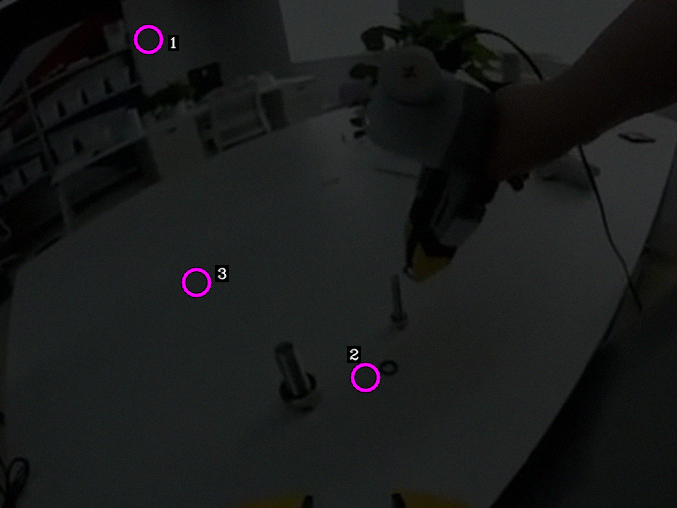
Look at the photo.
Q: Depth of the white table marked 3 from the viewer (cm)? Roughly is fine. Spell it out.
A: fifty-six centimetres
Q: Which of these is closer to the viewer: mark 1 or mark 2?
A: mark 2
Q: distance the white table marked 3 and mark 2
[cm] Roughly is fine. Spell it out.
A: thirty-three centimetres
